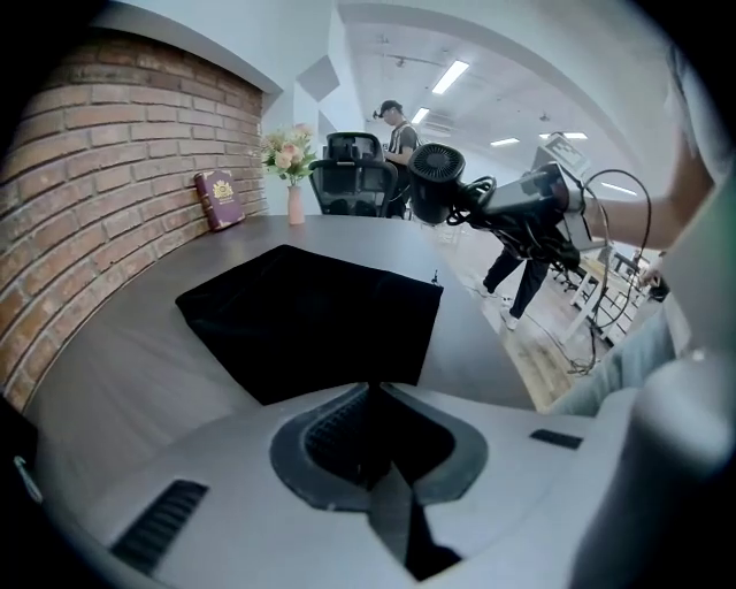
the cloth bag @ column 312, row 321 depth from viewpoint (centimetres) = 19.2
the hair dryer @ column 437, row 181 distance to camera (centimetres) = 18.1
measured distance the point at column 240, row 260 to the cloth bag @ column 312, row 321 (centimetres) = 25.9
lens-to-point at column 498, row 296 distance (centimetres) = 185.9
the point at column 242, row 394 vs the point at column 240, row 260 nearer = point at column 242, row 394
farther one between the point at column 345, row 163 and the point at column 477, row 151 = point at column 477, row 151
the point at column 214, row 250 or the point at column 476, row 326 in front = point at column 476, row 326
